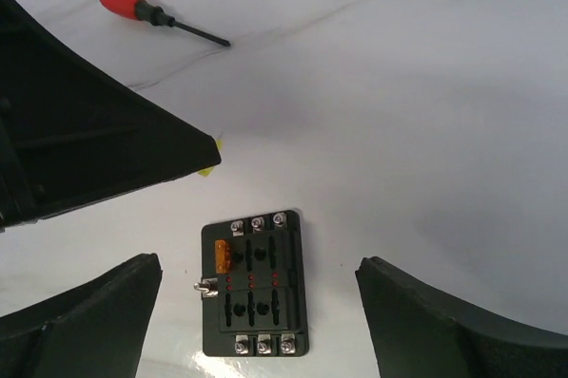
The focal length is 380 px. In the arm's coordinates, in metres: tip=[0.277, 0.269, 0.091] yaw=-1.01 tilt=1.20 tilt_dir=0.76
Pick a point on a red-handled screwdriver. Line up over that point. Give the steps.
Red-handled screwdriver: at (135, 9)
Going straight down, the gripper lands at: (318, 282)
Offset right in the image ≈ -0.151 m
Offset up in the image ≈ 0.245 m
Image right, in the arm's axes = (cos(yaw), sin(yaw)) = (cos(-1.01), sin(-1.01)) = (0.532, -0.847)
Image up, in the arm's axes = (-sin(yaw), cos(yaw)) = (0.847, 0.532)
Move = offset right * image right + offset up * image up = -0.151 * (0.532, -0.847) + 0.245 * (0.847, 0.532) = (0.127, 0.258) m
Goal = tip + move = (0.277, 0.269) + (0.127, 0.258) = (0.404, 0.527) m
Length of the move = sqrt(0.127^2 + 0.258^2) = 0.288 m
Lined up before moving (within 0.02 m)? 0.288 >= 0.02, so no
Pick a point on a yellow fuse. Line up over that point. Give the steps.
Yellow fuse: at (222, 245)
Going straight down, the gripper lands at: (318, 282)
Offset right in the image ≈ -0.049 m
Offset up in the image ≈ 0.021 m
Image right, in the arm's axes = (cos(yaw), sin(yaw)) = (cos(-1.01), sin(-1.01)) = (0.532, -0.847)
Image up, in the arm's axes = (-sin(yaw), cos(yaw)) = (0.847, 0.532)
Move = offset right * image right + offset up * image up = -0.049 * (0.532, -0.847) + 0.021 * (0.847, 0.532) = (-0.008, 0.053) m
Goal = tip + move = (0.277, 0.269) + (-0.008, 0.053) = (0.269, 0.322) m
Length of the move = sqrt((-0.008)^2 + 0.053^2) = 0.054 m
Lined up before moving (within 0.02 m)? 0.054 >= 0.02, so no
